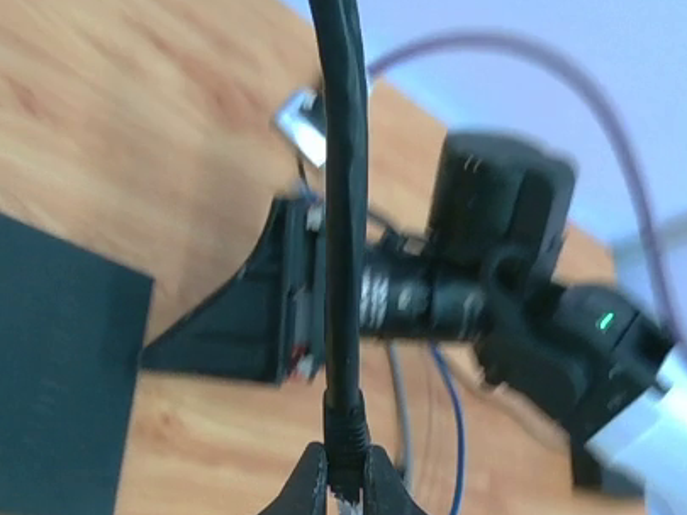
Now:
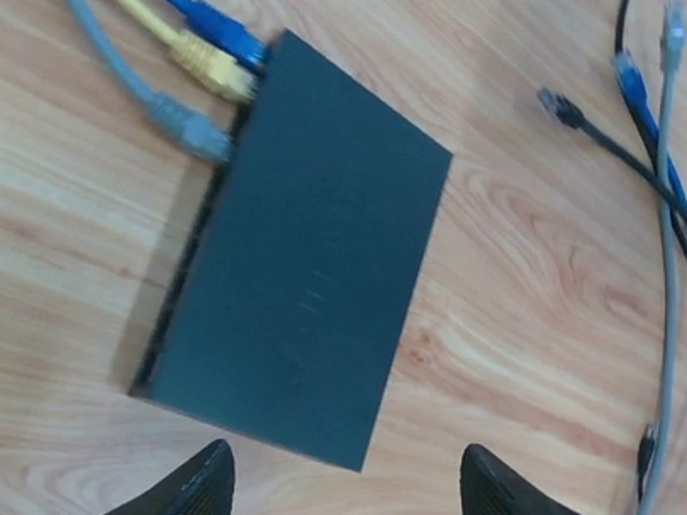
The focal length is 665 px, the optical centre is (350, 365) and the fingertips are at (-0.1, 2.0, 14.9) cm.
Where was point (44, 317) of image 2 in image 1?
out of view
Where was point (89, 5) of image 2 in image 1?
out of view
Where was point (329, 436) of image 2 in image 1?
[76, 506]
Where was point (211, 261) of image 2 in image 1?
out of view
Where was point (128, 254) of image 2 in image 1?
out of view
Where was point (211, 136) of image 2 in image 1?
out of view
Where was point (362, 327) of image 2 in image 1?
[92, 417]
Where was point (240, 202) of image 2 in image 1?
out of view
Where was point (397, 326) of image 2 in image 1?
[125, 412]
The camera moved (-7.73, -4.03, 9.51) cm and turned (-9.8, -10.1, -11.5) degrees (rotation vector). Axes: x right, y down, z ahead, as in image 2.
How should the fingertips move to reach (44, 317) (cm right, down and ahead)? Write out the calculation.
In image 1: out of view, so can't triangulate
Depth by eye ≈ 23.5 cm
Right of the camera = (x - centre x) · depth / focal length = (44 - 350) · 23.5 / 665 = -10.8 cm
Down from the camera = (y - centre y) · depth / focal length = (317 - 365) · 23.5 / 665 = -1.7 cm
From the fingertips = (right, down, depth) - fingertips = (-10.8, -1.7, 23.5) - (-0.1, 2.0, 14.9) = (-10.7, -3.7, 8.6) cm
Between the fingers? no
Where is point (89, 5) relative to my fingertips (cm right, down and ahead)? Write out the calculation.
In image 1: out of view, so can't triangulate
Depth by eye ≈ 23.0 cm
Right of the camera ≈ -9.2 cm
Down from the camera ≈ -12.7 cm
From the fingertips = (right, down, depth) - fingertips = (-9.2, -12.7, 23.0) - (-0.1, 2.0, 14.9) = (-9.1, -14.7, 8.1) cm
Between the fingers? no
